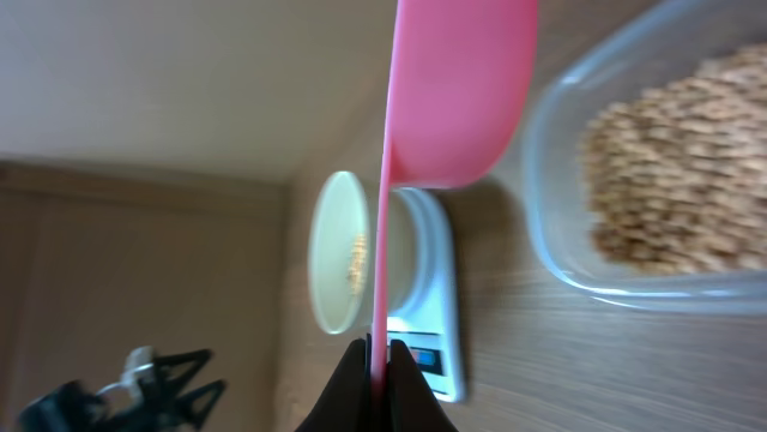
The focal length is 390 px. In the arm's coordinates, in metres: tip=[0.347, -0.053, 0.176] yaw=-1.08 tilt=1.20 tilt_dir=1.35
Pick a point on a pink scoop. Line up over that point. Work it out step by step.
Pink scoop: pixel (464, 40)
Going straight down, the gripper lands at: (744, 334)
Error right in the image ≈ 0.027 m, after correcting for the viewing angle (in raw pixels, the point is left of the landing spot)
Error up in the image ≈ 0.073 m
Image right, in the arm's axes = (cos(yaw), sin(yaw)) = (cos(-1.08), sin(-1.08)) = (0.471, -0.882)
Image up, in the arm's axes = (-sin(yaw), cos(yaw)) = (0.882, 0.471)
Move = error right × image right + error up × image up = 0.027 × (0.471, -0.882) + 0.073 × (0.882, 0.471) = (0.077, 0.011) m
New position = tip + move = (0.347, -0.053) + (0.077, 0.011) = (0.424, -0.042) m
Distance to move = √(0.077² + 0.011²) = 0.078 m
Lined up before moving (within 0.02 m)? 0.078 ≥ 0.02, so no
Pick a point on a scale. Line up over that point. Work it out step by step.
Scale: pixel (422, 323)
Going straight down, the gripper lands at: (744, 334)
Error right in the image ≈ -0.252 m
Error up in the image ≈ -0.005 m, after correcting for the viewing angle (in raw pixels, the point is above the landing spot)
Image right, in the arm's axes = (cos(yaw), sin(yaw)) = (cos(-1.08), sin(-1.08)) = (0.471, -0.882)
Image up, in the arm's axes = (-sin(yaw), cos(yaw)) = (0.882, 0.471)
Move = error right × image right + error up × image up = -0.252 × (0.471, -0.882) + (-0.005) × (0.882, 0.471) = (-0.123, 0.220) m
New position = tip + move = (0.347, -0.053) + (-0.123, 0.220) = (0.224, 0.167) m
Distance to move = √((-0.123)² + 0.220²) = 0.252 m
Lined up before moving (within 0.02 m)? 0.252 ≥ 0.02, so no
